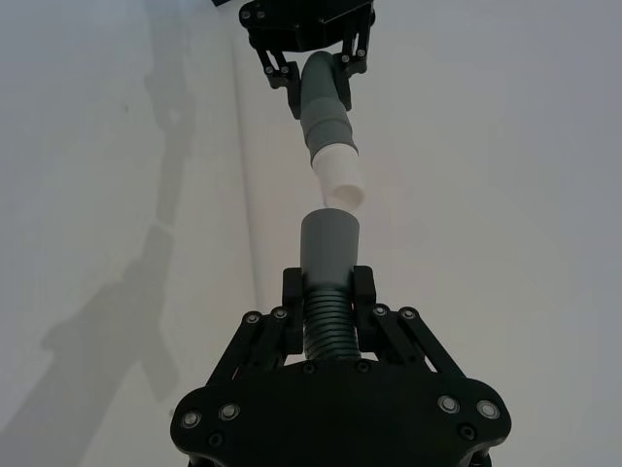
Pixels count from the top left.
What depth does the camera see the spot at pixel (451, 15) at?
20.0 inches
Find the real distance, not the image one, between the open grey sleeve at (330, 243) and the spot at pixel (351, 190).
1.3 inches
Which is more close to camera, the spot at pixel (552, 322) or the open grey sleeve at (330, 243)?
the open grey sleeve at (330, 243)
